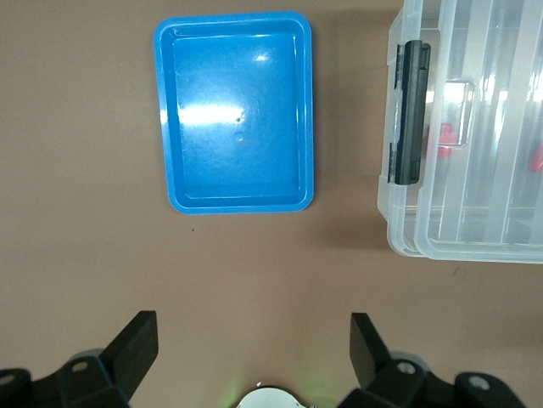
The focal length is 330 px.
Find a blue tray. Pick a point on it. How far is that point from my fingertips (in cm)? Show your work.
Where the fingertips would meet: at (253, 332), depth ≈ 16.4 cm
Blue tray: at (234, 80), depth ≈ 57.8 cm
Ahead = object depth - fingertip depth = 57.8 - 16.4 = 41.4 cm
Right of the fingertips ≈ -5.9 cm
Down from the fingertips ≈ -28.6 cm
Total distance = √(ahead² + right² + down²) = √(41.4² + (-5.9)² + (-28.6)²) = 50.7 cm
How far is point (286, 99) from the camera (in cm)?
58.3
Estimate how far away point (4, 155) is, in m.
0.619
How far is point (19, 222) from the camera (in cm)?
64.6
